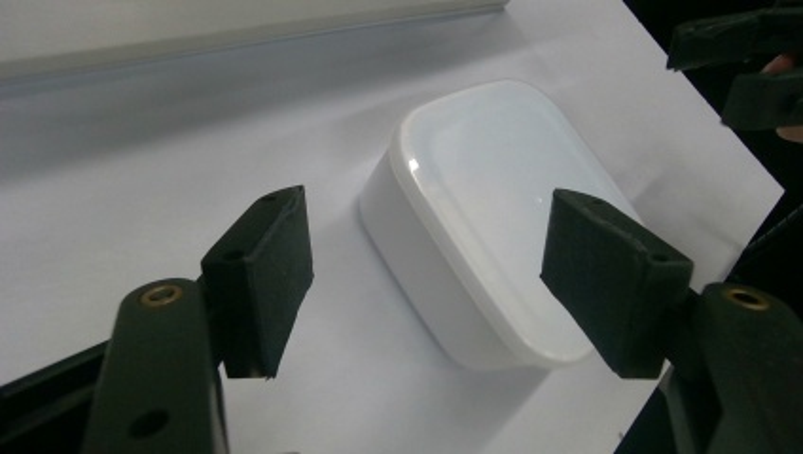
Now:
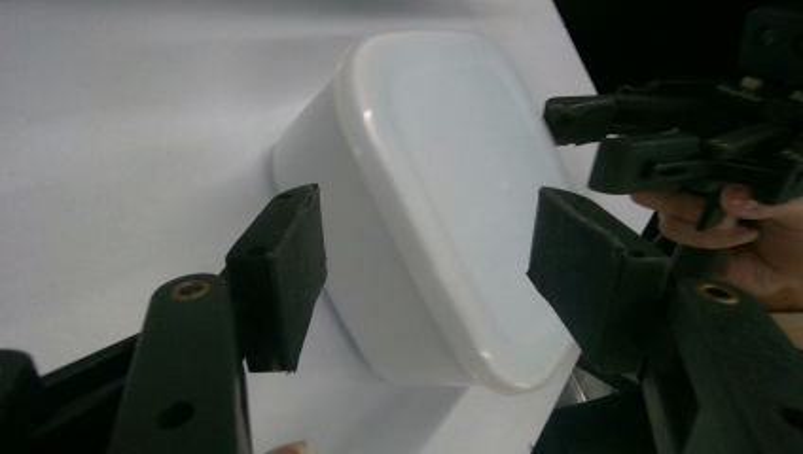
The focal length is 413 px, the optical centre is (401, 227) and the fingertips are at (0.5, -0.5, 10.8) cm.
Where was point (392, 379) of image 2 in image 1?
[470, 366]
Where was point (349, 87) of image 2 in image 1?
[397, 144]
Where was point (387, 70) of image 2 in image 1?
[426, 126]
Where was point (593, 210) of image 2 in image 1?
[613, 214]
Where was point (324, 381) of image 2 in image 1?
[412, 370]
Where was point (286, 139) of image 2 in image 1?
[367, 187]
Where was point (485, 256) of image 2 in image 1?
[522, 260]
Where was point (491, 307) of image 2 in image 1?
[529, 301]
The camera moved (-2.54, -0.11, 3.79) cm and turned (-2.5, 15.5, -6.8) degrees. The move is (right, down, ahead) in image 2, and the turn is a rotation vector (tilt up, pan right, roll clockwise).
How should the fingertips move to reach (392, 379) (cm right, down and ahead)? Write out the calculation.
Same point in image 1: (470, 366)
Lens distortion: small
With the camera's turn undone = (470, 366) rotated by (2.5, -15.5, 6.8) degrees = (342, 346)
Disparity in x = 342 - 392 = -50 px
Pixels from centre = 342 - 401 = -59 px
Depth = (focal length * move right - pixels from centre * move ahead) / disparity = (413 * (-2.54) - (-59) * 3.79) / (-50) = (-1049.02 - (-223.61)) / (-50) = -825.41 / (-50) = 16.5 cm
Right of the camera = (x - centre x) * depth / focal length = (392 - 401) * 16.5 / 413 = -0.4 cm
Down from the camera = (y - centre y) * depth / focal length = (379 - 227) * 16.5 / 413 = 6.1 cm
Offset = (right, down, depth) - fingertips = (-0.4, 6.1, 16.5) - (0.5, -0.5, 10.8) = (-0.9, 6.6, 5.7) cm
Between the fingers? no
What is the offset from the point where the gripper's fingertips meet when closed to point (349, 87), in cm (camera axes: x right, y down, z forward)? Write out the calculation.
Same point in image 1: (397, 144)
Lens distortion: small
With the camera's turn undone = (397, 144) rotated by (2.5, -15.5, 6.8) degrees = (293, 115)
Disparity in x = 293 - 349 = -56 px
Pixels from centre = 293 - 401 = -108 px
Depth = (focal length * move right - pixels from centre * move ahead) / disparity = (413 * (-2.54) - (-108) * 3.79) / (-56) = (-1049.02 - (-409.32)) / (-56) = -639.7 / (-56) = 11.4 cm
Right of the camera = (x - centre x) * depth / focal length = (349 - 401) * 11.4 / 413 = -1.4 cm
Down from the camera = (y - centre y) * depth / focal length = (87 - 227) * 11.4 / 413 = -3.9 cm
Offset = (right, down, depth) - fingertips = (-1.4, -3.9, 11.4) - (0.5, -0.5, 10.8) = (-1.9, -3.4, 0.6) cm
Between the fingers? no
